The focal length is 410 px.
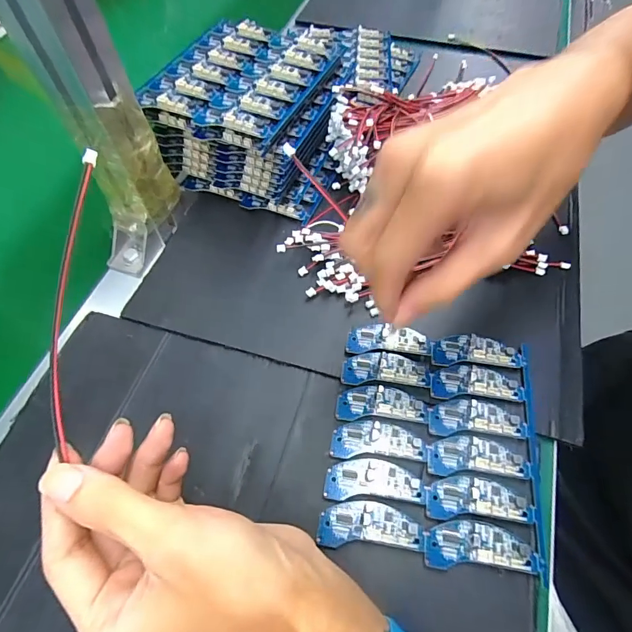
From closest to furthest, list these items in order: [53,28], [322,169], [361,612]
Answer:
[361,612], [53,28], [322,169]

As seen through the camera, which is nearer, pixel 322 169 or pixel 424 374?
pixel 424 374

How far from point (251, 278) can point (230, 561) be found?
0.810 feet

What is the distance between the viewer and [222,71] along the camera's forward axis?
0.373m

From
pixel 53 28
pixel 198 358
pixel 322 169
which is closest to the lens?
pixel 53 28

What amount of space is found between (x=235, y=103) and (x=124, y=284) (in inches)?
7.20

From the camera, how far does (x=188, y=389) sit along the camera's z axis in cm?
30.6

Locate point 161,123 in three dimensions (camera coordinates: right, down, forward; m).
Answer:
(-0.136, -0.170, 0.364)

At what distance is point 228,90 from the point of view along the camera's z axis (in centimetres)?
35.8

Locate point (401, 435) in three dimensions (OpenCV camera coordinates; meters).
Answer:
(0.058, 0.082, 0.284)

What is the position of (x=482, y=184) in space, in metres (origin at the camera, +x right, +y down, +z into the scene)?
(0.065, -0.051, 0.160)

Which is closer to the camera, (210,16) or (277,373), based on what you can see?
(277,373)

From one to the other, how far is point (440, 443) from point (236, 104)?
310 millimetres

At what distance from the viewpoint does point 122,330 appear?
33.6 cm

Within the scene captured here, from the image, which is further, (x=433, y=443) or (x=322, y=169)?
(x=322, y=169)

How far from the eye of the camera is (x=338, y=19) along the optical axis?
696 millimetres

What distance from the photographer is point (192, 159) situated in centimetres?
39.6

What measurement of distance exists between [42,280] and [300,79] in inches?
23.03

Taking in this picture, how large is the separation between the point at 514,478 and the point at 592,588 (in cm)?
19.7

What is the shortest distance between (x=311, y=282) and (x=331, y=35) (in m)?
0.409

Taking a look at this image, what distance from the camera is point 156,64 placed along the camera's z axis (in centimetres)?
93.6

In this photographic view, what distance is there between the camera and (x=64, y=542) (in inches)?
6.80

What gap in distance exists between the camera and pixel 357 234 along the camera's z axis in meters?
0.194
